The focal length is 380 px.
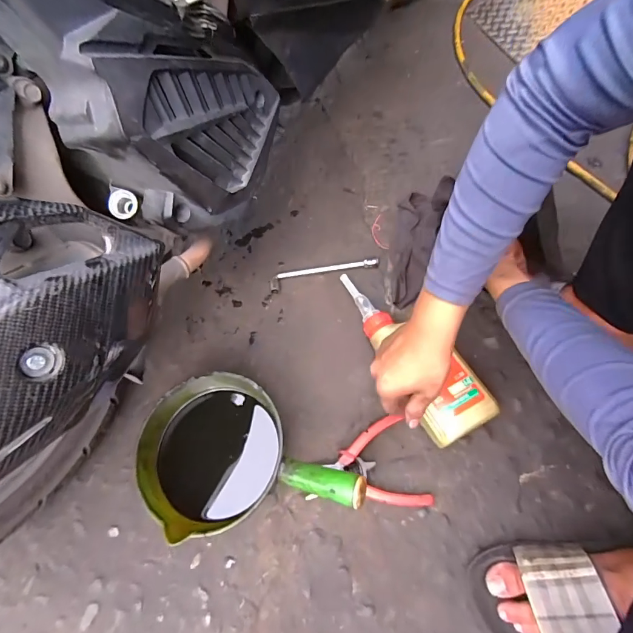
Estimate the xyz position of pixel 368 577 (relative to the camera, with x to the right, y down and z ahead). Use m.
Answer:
(0.064, 0.319, 0.490)

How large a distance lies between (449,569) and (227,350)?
42.1 centimetres

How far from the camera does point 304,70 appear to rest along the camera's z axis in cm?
49.4

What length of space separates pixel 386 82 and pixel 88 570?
1097mm

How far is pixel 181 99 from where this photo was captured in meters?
0.340

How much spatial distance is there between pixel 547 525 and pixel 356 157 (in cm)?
69.8

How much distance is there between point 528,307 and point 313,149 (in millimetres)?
567

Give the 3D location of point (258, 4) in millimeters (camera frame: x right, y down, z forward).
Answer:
(-57, -309, 362)

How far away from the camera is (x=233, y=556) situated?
503mm

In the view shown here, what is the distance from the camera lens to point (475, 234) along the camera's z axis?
1.133ft

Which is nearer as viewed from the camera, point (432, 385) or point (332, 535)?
point (432, 385)

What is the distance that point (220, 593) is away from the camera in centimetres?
48.6

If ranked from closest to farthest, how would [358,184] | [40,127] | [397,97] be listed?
1. [40,127]
2. [358,184]
3. [397,97]

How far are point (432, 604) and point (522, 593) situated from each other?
10.3 centimetres

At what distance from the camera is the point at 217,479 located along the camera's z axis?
74.7 centimetres

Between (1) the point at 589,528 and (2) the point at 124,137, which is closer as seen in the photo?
(2) the point at 124,137

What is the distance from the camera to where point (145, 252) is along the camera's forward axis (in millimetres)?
312

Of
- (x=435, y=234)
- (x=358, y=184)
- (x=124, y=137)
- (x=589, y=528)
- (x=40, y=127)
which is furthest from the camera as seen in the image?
(x=358, y=184)

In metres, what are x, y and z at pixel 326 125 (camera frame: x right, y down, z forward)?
(0.022, -0.426, 0.827)

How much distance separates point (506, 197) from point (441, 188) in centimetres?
20.2

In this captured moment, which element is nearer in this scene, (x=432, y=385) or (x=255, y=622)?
(x=432, y=385)

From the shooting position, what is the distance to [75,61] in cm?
26.7

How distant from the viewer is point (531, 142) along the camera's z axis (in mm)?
302
